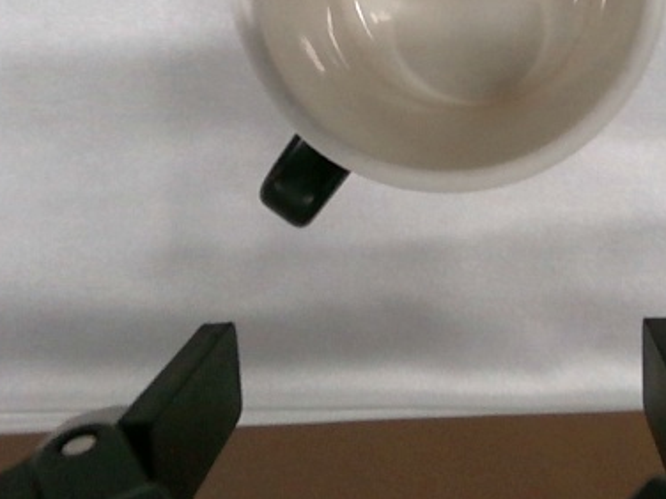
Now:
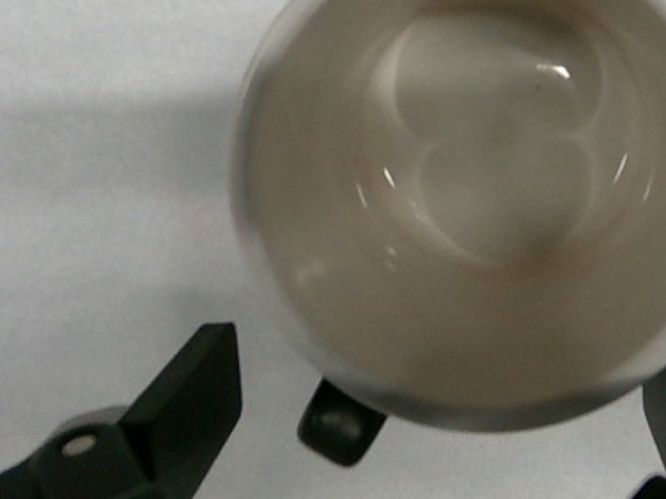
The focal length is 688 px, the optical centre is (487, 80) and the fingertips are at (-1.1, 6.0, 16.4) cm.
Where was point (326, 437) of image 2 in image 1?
[284, 200]
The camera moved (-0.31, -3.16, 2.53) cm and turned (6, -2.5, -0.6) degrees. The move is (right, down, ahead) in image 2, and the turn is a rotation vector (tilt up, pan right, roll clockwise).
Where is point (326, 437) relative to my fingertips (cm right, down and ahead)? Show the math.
In image 1: (284, 200)
Lens distortion: small
Without the rotation = (284, 200) rotated by (-6, 2.5, 0.6) degrees = (310, 272)
Parallax in y = 272 − 437 = -165 px
Pixels from centre = 272 − 80 = 192 px
Depth = (focal length × move down − pixels from centre × move ahead) / parallax = (688 × (-3.16) − 192 × 2.53) / (-165) = (-2174.08 − 485.76) / (-165) = -2659.84 / (-165) = 16.1 cm
Right of the camera = (x − centre x) × depth / focal length = (326 − 487) × 16.1 / 688 = -3.8 cm
Down from the camera = (y − centre y) × depth / focal length = (437 − 80) × 16.1 / 688 = 8.4 cm
From the fingertips = (right, down, depth) − fingertips = (-3.8, 8.4, 16.1) − (-1.1, 6.0, 16.4) = (-2.7, 2.4, -0.3) cm
Between the fingers? no
